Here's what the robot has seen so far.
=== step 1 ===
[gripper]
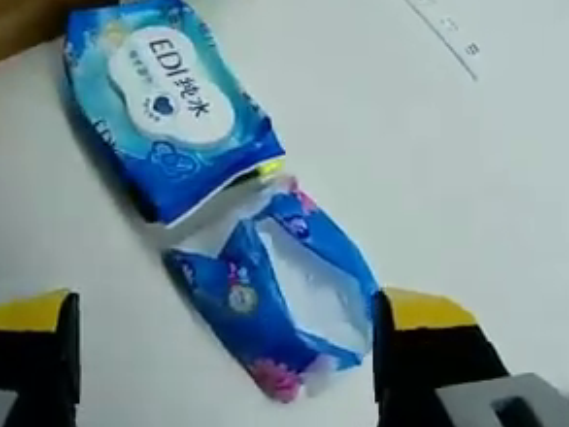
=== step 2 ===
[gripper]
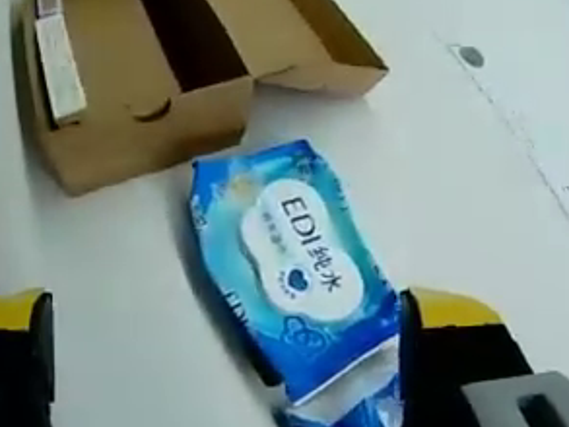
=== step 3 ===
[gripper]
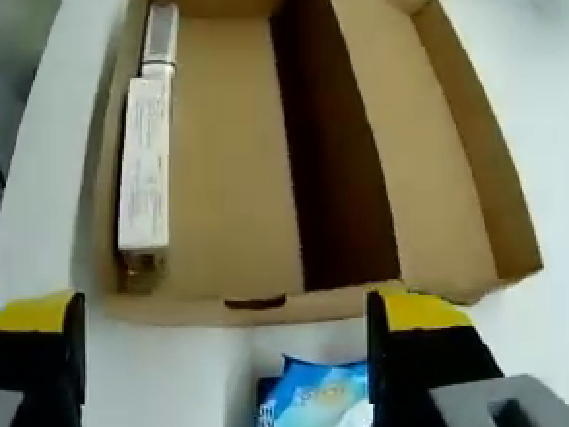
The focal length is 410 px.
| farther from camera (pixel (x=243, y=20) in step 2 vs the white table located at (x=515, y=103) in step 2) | white table located at (x=515, y=103) in step 2 |
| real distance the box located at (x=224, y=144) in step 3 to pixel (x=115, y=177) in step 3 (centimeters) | 11.2 |
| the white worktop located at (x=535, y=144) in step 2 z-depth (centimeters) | 43.7 |
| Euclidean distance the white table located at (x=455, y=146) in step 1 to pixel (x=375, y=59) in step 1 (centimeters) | 11.8 |
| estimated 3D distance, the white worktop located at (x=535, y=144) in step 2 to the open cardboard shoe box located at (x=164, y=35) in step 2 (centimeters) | 45.6 |
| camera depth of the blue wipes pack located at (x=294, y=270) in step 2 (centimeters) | 27.7 |
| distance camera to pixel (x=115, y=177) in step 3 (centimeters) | 21.9 |
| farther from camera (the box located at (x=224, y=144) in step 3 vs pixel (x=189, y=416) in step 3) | box located at (x=224, y=144) in step 3 |
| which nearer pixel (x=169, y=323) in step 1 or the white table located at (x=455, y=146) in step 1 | pixel (x=169, y=323) in step 1 |
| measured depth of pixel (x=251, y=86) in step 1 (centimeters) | 33.3 |
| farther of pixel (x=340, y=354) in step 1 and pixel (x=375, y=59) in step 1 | pixel (x=375, y=59) in step 1 |
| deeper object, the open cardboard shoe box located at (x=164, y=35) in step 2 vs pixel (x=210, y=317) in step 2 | open cardboard shoe box located at (x=164, y=35) in step 2 |
